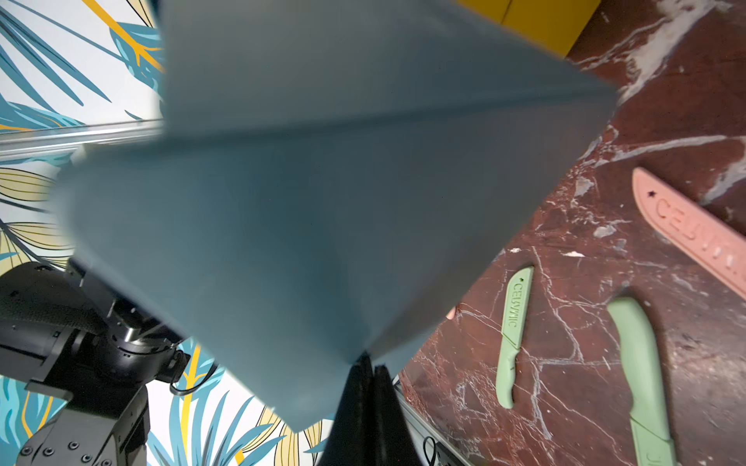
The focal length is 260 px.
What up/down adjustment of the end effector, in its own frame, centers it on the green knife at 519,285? Down by 67 millimeters.
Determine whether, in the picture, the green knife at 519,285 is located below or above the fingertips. Above.
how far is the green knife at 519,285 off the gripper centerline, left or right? Right by 143 millimeters.
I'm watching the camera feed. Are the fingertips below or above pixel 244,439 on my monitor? Above.
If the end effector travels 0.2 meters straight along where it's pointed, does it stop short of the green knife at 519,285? Nope.
